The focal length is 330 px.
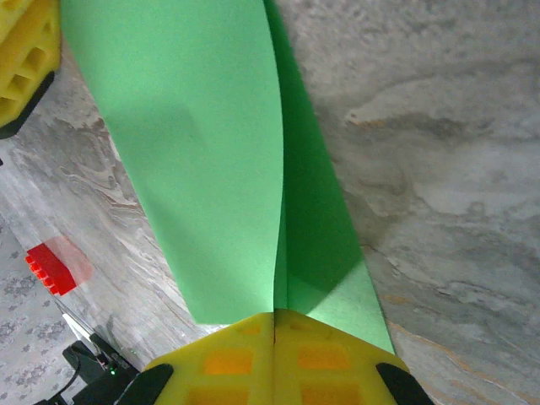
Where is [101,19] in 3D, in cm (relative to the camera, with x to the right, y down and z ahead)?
(-5.6, -6.0, 10.8)

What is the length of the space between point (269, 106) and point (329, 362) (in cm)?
6.0

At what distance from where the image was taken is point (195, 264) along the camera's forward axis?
0.151 m

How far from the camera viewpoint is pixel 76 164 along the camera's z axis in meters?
0.189

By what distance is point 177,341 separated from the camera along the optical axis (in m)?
0.231

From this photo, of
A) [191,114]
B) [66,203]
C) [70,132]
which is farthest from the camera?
[66,203]

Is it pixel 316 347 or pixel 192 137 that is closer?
pixel 316 347

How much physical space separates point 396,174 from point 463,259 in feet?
0.073

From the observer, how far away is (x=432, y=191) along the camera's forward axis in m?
0.065

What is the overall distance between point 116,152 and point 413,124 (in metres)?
0.129

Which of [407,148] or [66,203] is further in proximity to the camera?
[66,203]

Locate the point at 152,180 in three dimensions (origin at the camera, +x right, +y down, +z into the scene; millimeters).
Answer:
(-50, -9, 138)

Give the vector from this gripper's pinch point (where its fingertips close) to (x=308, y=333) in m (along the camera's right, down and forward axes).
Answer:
(0.007, -0.005, -0.018)

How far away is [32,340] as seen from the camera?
2.053ft

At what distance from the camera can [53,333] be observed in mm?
652

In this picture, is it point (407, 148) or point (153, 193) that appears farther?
point (153, 193)

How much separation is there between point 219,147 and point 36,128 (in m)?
0.172

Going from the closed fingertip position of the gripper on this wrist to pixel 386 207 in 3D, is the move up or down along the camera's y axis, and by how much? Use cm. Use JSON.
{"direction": "up", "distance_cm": 3.4}

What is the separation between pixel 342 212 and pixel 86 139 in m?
0.140

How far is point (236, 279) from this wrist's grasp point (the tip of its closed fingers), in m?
0.043

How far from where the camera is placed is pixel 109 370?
42.9 cm

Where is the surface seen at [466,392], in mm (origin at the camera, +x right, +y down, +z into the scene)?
(50, 49, 84)

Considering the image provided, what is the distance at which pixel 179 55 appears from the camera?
0.093 meters

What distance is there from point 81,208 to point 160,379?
203 millimetres

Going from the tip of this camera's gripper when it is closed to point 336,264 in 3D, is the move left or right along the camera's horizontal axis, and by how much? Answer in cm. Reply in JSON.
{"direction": "right", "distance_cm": 1.7}

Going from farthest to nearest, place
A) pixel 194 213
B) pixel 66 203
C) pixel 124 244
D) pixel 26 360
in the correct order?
pixel 26 360 → pixel 66 203 → pixel 124 244 → pixel 194 213

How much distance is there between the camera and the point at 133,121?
12.5 centimetres
